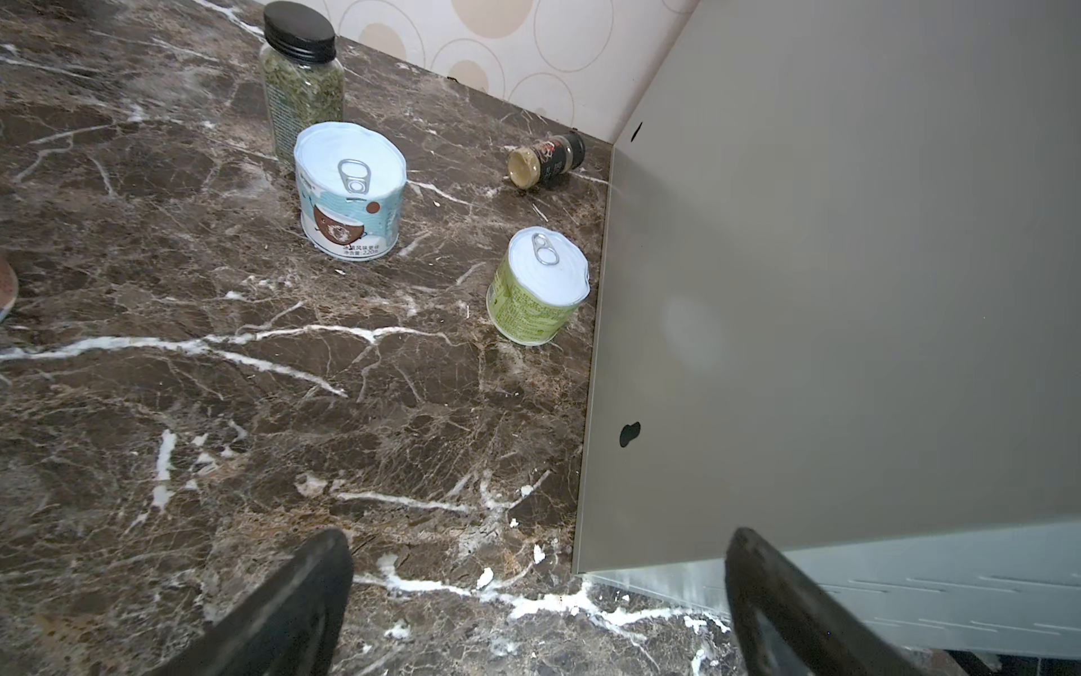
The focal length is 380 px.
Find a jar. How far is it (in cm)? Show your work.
Position in the image: (302, 69)
Edges: (265, 86), (343, 73)
Size in the image = sqrt((343 - 265)**2 + (86 - 73)**2) = 79 px
Physical size ~ 5.5 cm
Distance = focal length * physical size / size in the image = 380 * 5.5 / 79 = 26.5 cm
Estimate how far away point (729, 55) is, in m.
0.311
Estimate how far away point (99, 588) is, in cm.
17.5
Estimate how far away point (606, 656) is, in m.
0.245
